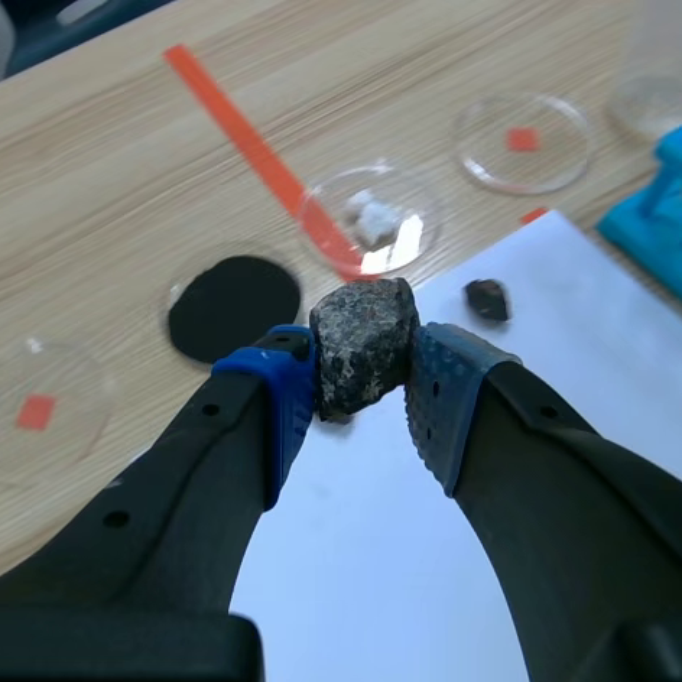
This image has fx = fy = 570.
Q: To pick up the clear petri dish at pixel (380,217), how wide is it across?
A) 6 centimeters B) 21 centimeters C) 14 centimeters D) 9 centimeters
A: D)
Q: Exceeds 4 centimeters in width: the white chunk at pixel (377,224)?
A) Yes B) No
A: B)
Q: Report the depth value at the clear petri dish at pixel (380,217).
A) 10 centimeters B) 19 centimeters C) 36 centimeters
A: C)
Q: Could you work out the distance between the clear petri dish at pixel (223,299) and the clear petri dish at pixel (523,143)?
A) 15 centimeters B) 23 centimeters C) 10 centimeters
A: B)
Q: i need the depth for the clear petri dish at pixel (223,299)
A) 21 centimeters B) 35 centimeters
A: B)
